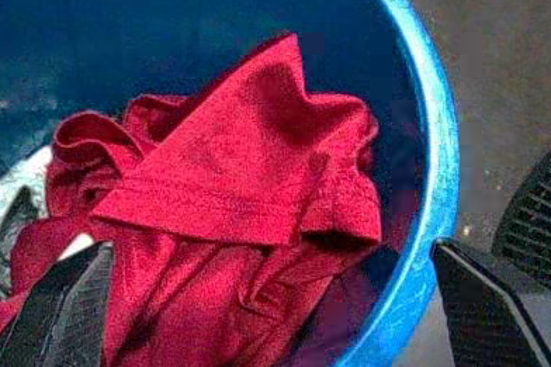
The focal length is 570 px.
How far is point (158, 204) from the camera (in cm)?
24.6
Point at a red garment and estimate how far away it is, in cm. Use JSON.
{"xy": [227, 234], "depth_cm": 25.5}
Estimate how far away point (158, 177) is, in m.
0.250
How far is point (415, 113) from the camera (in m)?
0.230
